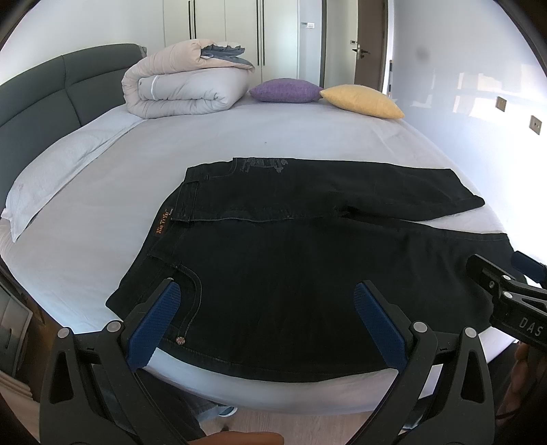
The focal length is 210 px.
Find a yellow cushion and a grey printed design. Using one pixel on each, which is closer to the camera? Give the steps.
Yellow cushion: pixel (361, 99), depth ≈ 80.2 cm
Grey printed design: pixel (265, 163), depth ≈ 44.0 cm
Comparison: 44.0 < 80.2
Closer: grey printed design
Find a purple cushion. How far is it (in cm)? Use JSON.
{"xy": [278, 90], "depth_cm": 97.0}
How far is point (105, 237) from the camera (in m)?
0.331
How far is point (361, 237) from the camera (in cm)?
27.3
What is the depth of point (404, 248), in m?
0.254
